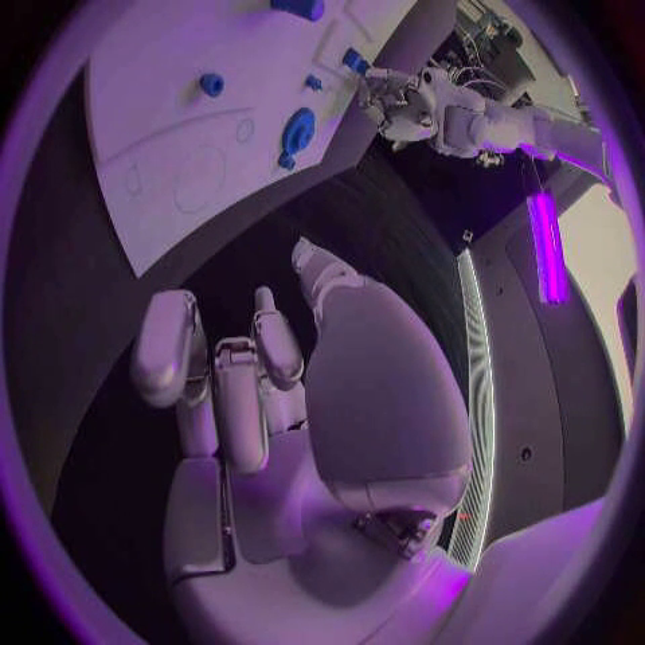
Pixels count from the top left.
I want to know how far point 169,180 is from the camera. (in millimetres) A rough figure will do. Just the number.
Answer:
105
Which is nearer to the camera, would you say: point 198,206 or point 183,155?
Answer:
point 183,155
how far away is point 468,254 from the camera in this shot
(in millimetres) A rough figure will do. Just the number.
Answer:
1951
depth from camera for point 165,206
(in millimetres) A rough figure will do. Just the number.
Answer:
117
Could you figure out which of point 195,226 and point 186,188 is farther away?
Answer:
point 195,226
Determine the distance from point 198,206 to point 165,206. (in millimetres) A rough figure will do. Just the number.
Answer:
43
